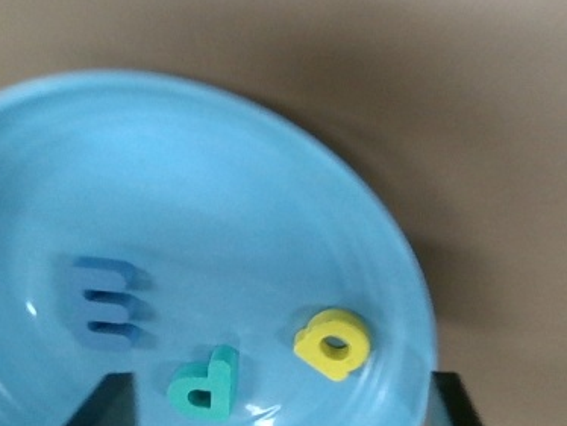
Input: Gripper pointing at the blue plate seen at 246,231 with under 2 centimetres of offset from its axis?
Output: Nope
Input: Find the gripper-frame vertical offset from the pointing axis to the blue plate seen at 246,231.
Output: 0.036 metres up
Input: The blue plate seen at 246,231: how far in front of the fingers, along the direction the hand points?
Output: 0.053 metres
